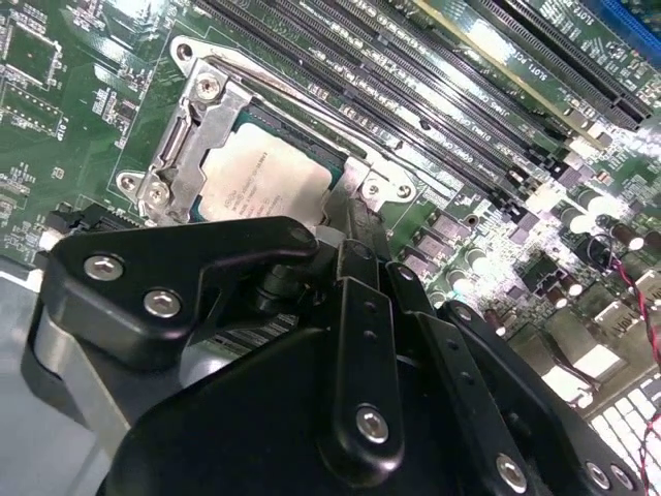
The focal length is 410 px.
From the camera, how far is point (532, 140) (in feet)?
0.488

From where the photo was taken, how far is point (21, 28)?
139 millimetres

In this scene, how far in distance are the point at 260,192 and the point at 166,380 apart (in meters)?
0.099

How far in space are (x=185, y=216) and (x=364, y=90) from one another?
0.084m

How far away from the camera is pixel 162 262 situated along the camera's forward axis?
78 millimetres

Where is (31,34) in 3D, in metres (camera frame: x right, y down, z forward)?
(-0.103, -0.073, 0.140)

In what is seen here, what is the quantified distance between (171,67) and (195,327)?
0.111m

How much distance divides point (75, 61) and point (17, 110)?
0.104ft

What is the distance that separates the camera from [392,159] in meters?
0.158

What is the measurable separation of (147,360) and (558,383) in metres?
0.173

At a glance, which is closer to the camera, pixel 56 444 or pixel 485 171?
pixel 485 171

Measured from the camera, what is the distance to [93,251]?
7.2 centimetres

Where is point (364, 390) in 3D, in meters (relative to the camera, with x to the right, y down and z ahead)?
(0.006, 0.024, 0.068)

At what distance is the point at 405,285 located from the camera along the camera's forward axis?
118mm

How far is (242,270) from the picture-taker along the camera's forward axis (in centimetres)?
9.4

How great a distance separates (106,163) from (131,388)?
4.90 inches

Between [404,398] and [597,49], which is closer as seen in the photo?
[404,398]

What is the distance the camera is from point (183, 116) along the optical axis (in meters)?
0.146

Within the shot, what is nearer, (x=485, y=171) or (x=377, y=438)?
(x=377, y=438)

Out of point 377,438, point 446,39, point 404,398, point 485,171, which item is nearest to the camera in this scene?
point 377,438

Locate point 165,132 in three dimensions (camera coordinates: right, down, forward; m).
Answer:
(-0.060, -0.042, 0.150)

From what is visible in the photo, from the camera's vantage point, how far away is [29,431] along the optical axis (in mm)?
245

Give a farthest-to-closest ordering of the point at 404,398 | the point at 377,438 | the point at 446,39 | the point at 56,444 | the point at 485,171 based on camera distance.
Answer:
the point at 56,444 > the point at 485,171 > the point at 446,39 > the point at 404,398 > the point at 377,438
